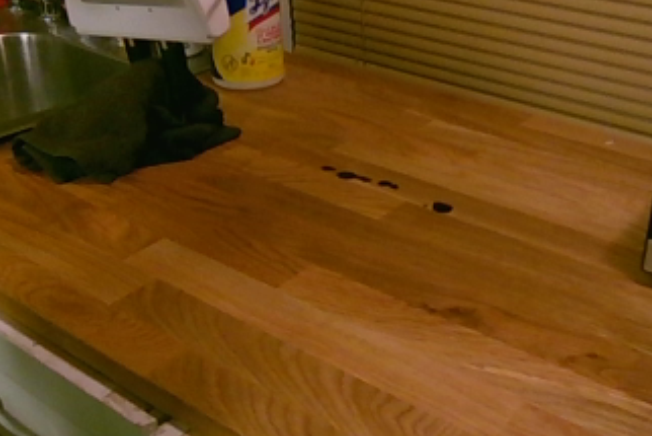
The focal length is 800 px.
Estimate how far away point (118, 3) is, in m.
0.883
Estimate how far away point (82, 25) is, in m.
0.922
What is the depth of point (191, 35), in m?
0.867
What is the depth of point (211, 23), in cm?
85.0
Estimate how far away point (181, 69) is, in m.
0.929
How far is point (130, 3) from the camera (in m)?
0.877
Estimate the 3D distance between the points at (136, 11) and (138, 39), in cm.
3.9
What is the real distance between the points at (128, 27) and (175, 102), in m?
0.096
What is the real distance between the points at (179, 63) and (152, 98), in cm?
5.9
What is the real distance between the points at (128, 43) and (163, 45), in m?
0.049
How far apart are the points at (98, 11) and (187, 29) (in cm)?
11.9
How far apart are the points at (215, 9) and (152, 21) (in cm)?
7.8
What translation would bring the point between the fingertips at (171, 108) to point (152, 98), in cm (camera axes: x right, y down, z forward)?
-1.8, -1.0, -1.3
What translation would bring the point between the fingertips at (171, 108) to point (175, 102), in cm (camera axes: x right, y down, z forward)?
1.2, -0.3, -2.4
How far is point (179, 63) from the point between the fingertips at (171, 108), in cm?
6.4
